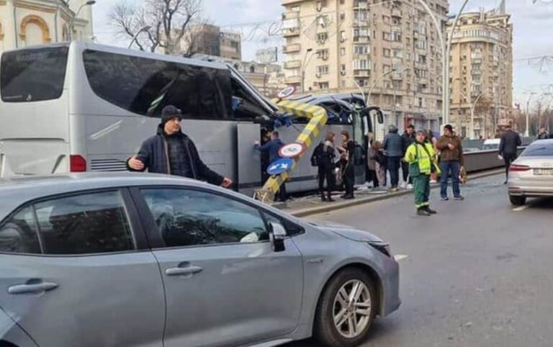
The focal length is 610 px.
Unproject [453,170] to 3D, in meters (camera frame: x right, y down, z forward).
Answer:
(4.12, -0.08, 14.20)

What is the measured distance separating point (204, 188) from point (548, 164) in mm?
9848

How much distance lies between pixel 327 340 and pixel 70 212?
2.12 meters

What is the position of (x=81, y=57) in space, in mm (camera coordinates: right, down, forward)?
(-3264, -1942, 10172)

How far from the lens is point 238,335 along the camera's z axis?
4.02 m

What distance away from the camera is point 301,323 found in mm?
4375

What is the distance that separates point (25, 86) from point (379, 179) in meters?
10.4

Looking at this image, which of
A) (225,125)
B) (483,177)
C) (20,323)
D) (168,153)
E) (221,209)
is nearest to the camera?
(20,323)

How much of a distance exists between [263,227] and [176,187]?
0.68 metres

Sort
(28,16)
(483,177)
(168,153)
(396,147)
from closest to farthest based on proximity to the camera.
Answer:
1. (168,153)
2. (396,147)
3. (483,177)
4. (28,16)

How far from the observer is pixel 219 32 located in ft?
190

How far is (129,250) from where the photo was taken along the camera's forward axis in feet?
11.9

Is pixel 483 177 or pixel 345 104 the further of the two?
pixel 483 177

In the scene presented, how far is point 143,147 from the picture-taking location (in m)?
7.06

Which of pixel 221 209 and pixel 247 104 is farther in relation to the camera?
pixel 247 104

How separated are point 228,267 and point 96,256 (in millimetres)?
871

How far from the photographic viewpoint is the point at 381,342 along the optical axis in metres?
4.77

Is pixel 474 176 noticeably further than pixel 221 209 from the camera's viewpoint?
Yes

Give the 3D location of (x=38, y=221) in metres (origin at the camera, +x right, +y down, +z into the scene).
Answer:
(-1.31, 0.26, 3.37)

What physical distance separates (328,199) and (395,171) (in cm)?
317

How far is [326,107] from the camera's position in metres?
16.8

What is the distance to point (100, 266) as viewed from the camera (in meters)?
3.44

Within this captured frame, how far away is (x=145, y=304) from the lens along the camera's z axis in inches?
140
